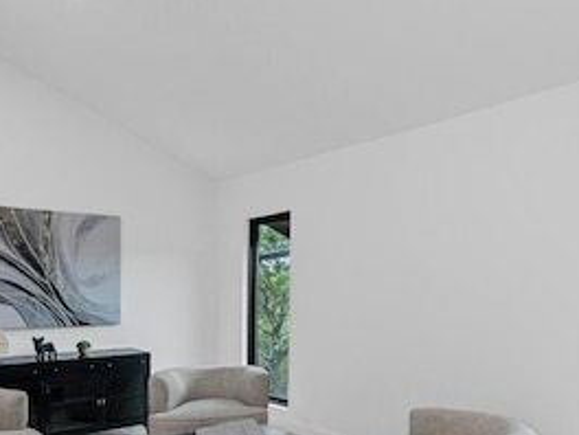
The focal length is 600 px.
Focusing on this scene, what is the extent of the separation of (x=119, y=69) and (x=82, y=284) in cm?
180

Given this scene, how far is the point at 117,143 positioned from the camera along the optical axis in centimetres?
549

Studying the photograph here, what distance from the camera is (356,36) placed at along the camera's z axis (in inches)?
132

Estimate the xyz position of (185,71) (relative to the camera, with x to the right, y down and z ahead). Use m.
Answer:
(-0.69, -0.97, 4.29)

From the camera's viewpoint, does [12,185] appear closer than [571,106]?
No

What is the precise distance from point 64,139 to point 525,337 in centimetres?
399

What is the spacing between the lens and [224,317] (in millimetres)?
5772

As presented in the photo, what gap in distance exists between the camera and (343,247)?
14.8 feet

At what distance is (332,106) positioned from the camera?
13.5 ft

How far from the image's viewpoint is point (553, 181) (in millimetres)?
3164

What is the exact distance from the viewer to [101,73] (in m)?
4.73

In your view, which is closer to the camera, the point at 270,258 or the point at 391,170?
the point at 391,170

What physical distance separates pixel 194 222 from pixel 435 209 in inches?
108

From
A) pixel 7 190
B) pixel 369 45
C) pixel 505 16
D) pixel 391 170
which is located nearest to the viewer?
pixel 505 16

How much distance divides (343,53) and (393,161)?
0.92m

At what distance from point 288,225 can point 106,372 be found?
75.8 inches

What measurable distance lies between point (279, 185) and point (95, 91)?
5.38 ft

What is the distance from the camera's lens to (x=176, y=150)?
5646 mm

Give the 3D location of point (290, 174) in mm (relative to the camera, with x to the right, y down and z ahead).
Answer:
(29, -337, 5102)

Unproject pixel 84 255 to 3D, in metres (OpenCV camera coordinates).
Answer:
(-1.72, 0.35, 5.19)

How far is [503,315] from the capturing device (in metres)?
3.33

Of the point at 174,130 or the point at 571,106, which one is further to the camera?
the point at 174,130

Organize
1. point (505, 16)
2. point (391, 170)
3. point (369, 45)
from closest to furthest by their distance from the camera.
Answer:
1. point (505, 16)
2. point (369, 45)
3. point (391, 170)
